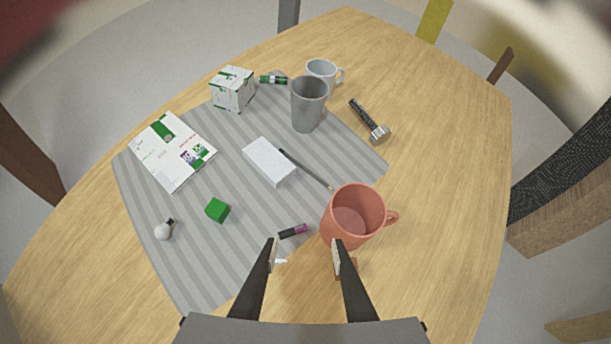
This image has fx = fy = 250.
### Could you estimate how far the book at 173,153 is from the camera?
~448 millimeters

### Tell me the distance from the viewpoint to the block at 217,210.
~381 millimeters

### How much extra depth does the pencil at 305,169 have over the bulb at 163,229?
~111 millimeters

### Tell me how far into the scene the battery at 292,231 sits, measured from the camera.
~394 millimeters

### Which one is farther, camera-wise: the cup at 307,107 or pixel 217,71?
pixel 217,71

